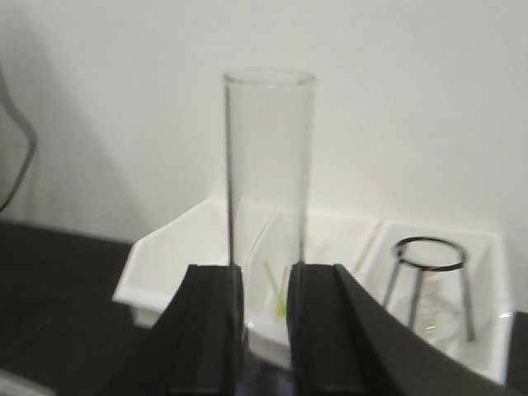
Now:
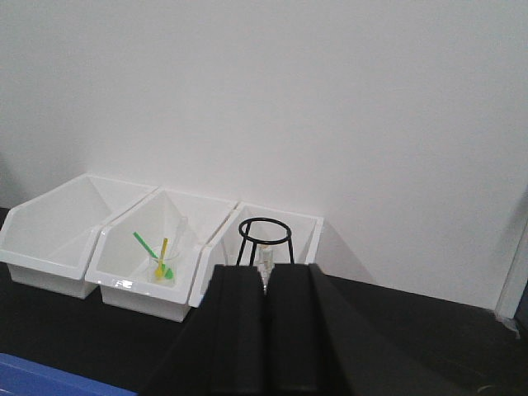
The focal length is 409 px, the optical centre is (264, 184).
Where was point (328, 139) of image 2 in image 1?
[503, 128]
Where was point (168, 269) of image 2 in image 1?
hidden
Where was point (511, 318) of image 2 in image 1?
out of view
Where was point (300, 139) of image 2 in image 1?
[462, 134]
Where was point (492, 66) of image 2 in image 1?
out of view
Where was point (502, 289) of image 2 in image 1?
out of view
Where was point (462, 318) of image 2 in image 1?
out of view
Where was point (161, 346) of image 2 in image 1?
out of view
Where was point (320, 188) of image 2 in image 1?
[495, 195]
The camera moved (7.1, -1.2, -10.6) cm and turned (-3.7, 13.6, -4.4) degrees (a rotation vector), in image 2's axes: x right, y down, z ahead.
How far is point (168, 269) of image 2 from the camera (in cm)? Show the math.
Same point in image 1: hidden, so can't triangulate
Depth ≈ 68.4 cm
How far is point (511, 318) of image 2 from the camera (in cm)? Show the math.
Same point in image 1: out of view, so can't triangulate
Depth ≈ 69.4 cm
